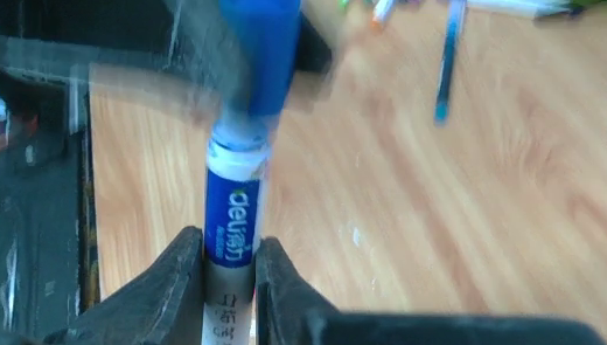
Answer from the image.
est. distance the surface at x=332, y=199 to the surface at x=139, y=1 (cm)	32
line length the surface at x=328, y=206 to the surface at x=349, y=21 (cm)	20
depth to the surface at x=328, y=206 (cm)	39
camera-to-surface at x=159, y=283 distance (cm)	10
